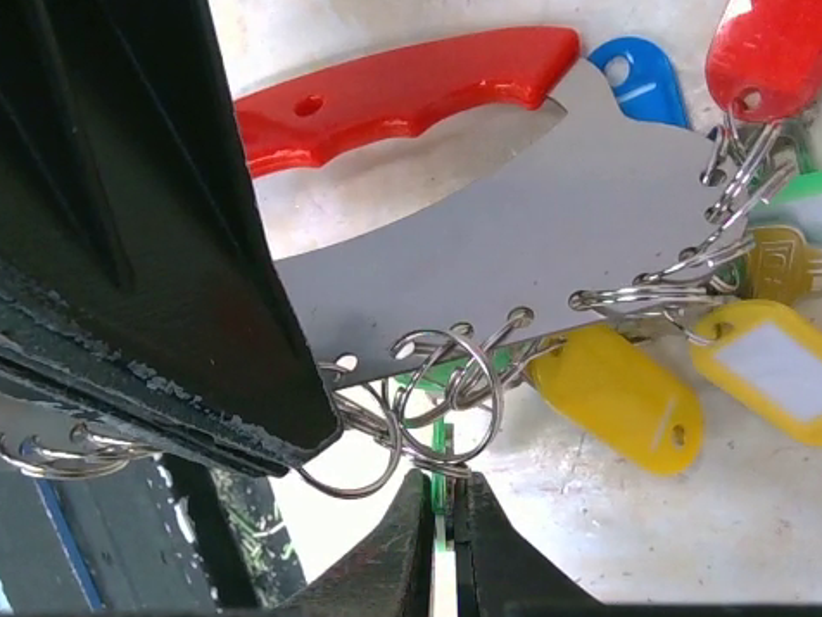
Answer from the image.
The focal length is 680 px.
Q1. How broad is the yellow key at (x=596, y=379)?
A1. 2.1 cm

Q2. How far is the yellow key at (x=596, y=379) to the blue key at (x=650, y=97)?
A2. 5.8 cm

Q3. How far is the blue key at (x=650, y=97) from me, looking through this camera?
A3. 13.6 cm

